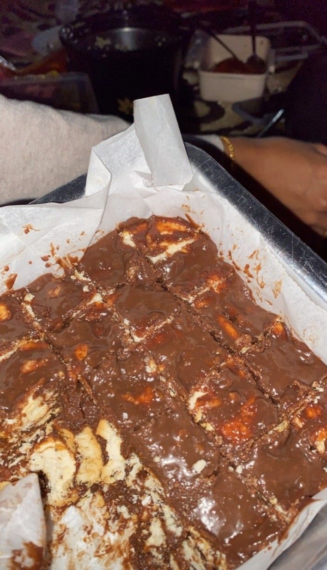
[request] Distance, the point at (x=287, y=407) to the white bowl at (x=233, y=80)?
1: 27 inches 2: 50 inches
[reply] 1: 27 inches
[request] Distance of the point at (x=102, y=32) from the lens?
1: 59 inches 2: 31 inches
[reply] 2: 31 inches
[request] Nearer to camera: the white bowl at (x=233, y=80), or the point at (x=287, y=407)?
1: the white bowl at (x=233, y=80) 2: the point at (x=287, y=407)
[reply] 2: the point at (x=287, y=407)
